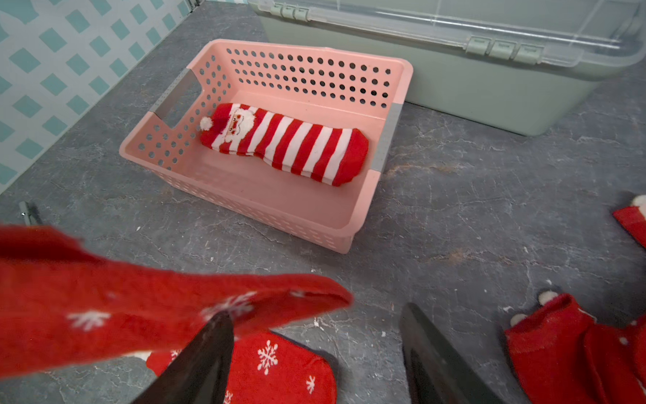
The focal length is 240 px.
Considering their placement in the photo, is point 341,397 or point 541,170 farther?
point 541,170

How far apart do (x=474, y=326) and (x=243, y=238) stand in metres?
0.255

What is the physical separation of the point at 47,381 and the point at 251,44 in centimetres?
44.2

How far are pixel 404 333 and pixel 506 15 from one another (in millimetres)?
276

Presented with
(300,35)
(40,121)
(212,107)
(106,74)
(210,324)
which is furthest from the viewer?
(106,74)

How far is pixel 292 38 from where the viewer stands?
34.6cm

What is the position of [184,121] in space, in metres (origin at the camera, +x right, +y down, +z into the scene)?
(-0.200, -0.109, 0.336)

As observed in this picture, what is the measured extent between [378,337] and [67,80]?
0.730 metres

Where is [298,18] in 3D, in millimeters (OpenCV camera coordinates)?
(-31, -219, 300)

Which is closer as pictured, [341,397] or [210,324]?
[210,324]

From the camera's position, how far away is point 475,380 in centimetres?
6.7

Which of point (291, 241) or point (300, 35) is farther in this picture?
point (300, 35)

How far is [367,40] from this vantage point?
11.43 inches

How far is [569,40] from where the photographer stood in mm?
214

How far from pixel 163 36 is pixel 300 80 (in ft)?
1.757

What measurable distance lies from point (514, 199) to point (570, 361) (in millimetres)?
141

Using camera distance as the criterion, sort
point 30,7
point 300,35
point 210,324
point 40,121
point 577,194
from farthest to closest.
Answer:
point 40,121, point 30,7, point 300,35, point 577,194, point 210,324

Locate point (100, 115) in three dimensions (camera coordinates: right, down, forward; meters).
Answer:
(-0.437, -0.158, 0.450)

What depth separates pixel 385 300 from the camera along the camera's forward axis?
253 millimetres

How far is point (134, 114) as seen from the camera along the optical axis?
17.18 inches

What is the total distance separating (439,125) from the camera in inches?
13.19

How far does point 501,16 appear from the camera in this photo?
22.5 centimetres

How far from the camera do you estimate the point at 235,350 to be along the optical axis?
9.69 inches
